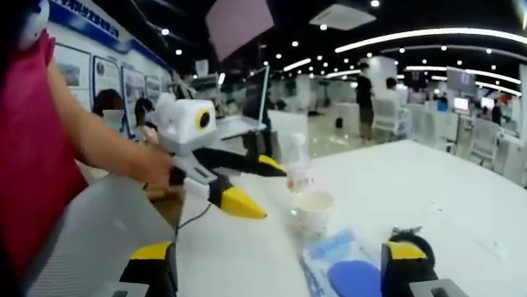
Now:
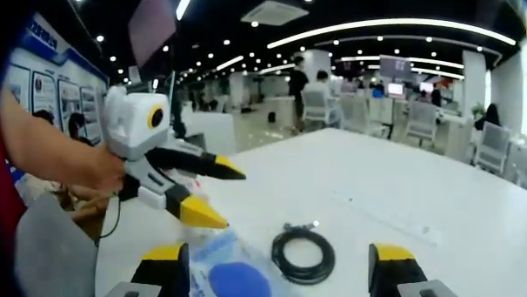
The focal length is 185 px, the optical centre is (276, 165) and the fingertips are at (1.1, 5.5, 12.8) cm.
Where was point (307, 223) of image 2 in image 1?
[413, 227]
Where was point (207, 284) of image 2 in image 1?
[326, 282]
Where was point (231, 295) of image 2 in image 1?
[353, 292]
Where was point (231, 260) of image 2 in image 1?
[352, 259]
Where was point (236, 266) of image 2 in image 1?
[357, 264]
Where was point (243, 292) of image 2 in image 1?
[365, 289]
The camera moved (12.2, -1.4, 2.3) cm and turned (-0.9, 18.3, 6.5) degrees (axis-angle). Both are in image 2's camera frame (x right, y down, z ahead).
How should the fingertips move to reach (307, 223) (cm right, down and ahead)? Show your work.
Match in image 1: (413, 227)
Lens distortion: too large to triangulate
Depth by eye ≈ 35.3 cm
Right of the camera ≈ 6.1 cm
Down from the camera ≈ 11.6 cm
From the fingertips = (right, down, depth) − fingertips = (6.1, 11.6, 35.3) − (1.1, 5.5, 12.8) = (5.0, 6.1, 22.5) cm
Between the fingers? no
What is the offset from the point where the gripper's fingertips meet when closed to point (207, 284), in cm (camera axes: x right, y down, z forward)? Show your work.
Match in image 1: (326, 282)
Lens distortion: too large to triangulate
Depth by eye ≈ 22.1 cm
Right of the camera ≈ -10.4 cm
Down from the camera ≈ 17.8 cm
From the fingertips = (right, down, depth) − fingertips = (-10.4, 17.8, 22.1) − (1.1, 5.5, 12.8) = (-11.5, 12.3, 9.3) cm
Between the fingers? no
